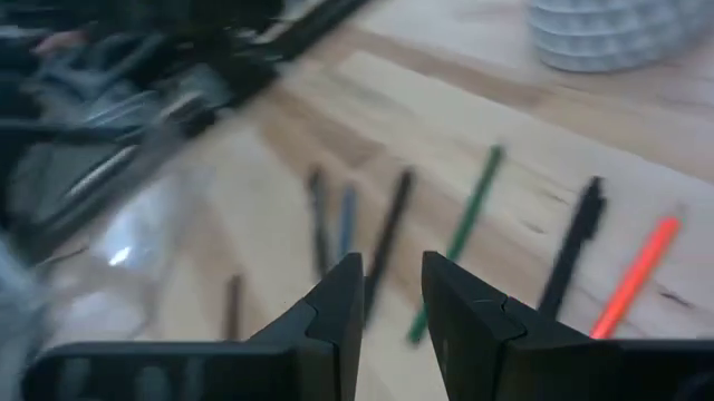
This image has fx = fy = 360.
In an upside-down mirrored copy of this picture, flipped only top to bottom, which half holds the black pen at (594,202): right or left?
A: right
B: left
A: right
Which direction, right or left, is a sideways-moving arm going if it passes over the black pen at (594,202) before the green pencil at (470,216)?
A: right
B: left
B: left
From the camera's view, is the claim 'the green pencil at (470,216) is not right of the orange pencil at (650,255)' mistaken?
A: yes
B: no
B: no
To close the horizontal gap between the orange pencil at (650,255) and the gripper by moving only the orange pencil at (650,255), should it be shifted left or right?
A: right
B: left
B: left
